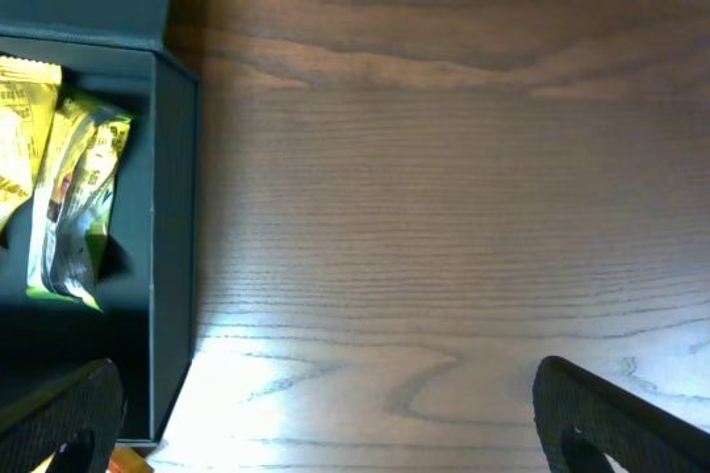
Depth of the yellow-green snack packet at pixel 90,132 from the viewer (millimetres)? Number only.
216
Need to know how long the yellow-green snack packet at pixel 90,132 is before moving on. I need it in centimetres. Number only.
11.0
